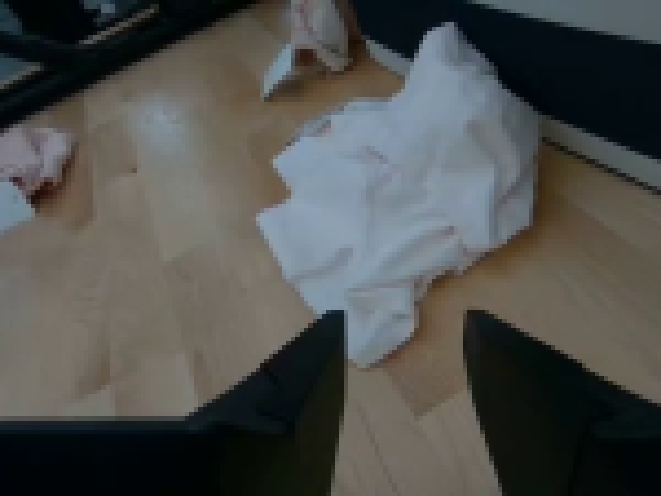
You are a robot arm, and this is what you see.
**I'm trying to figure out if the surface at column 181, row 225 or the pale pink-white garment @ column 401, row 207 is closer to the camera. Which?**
The pale pink-white garment @ column 401, row 207 is closer.

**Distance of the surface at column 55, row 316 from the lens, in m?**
Roughly 0.298 meters.

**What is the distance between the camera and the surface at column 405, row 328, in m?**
Close to 0.205 meters.

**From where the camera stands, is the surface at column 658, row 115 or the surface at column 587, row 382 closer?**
The nearer one is the surface at column 587, row 382.

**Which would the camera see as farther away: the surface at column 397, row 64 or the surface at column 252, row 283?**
It's the surface at column 397, row 64.

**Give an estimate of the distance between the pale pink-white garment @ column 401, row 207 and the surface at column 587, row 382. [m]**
Straight line: 0.154 meters.

